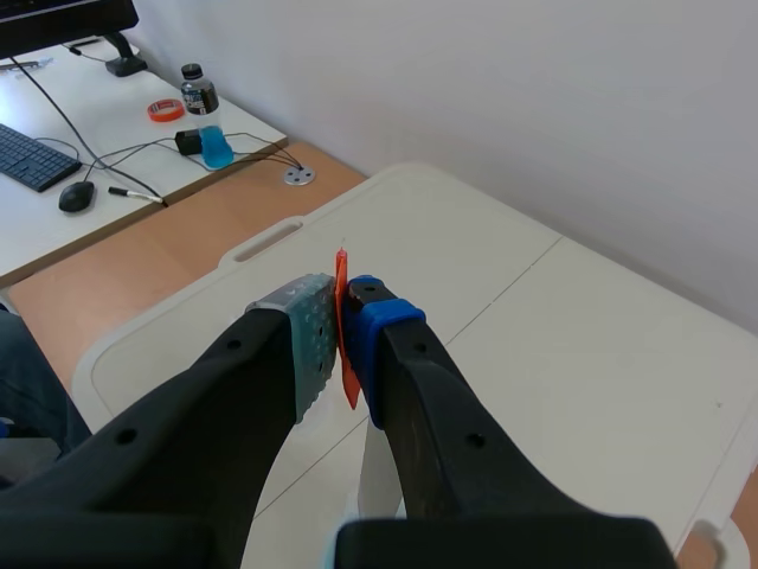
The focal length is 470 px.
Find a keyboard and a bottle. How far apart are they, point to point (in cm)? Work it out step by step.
Keyboard: pixel (30, 160), depth ≈ 107.4 cm
Bottle: pixel (198, 91), depth ≈ 94.1 cm
Gap in the image plane ≈ 46.4 cm
Depth gap = 107.4 − 94.1 = 13.3 cm
Distance = √(gap in the image plane² + depth gap²) = √(46.4² + 13.3²) = 48.3 cm
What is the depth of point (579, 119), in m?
0.618
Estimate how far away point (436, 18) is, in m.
0.687
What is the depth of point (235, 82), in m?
1.225
